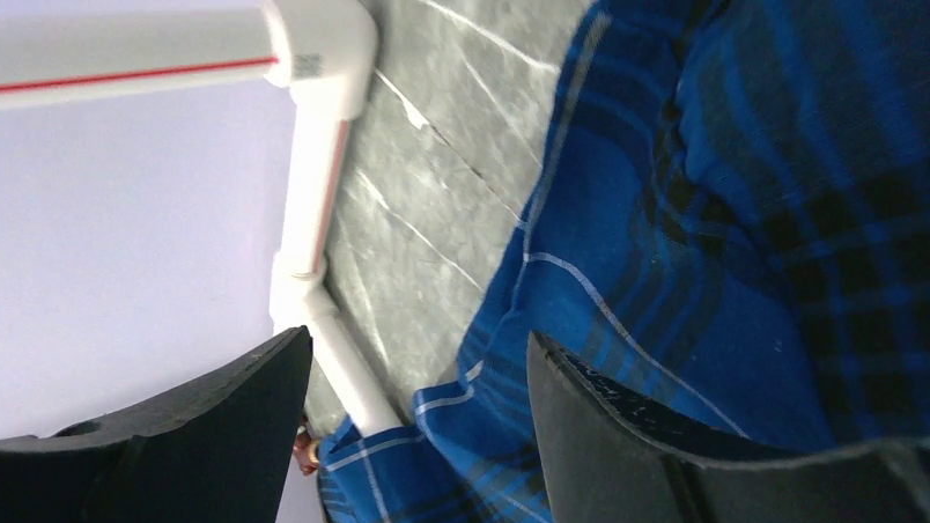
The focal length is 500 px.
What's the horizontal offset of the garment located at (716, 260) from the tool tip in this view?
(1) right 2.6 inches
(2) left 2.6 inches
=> 1
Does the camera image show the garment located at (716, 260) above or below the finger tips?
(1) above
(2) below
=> 1
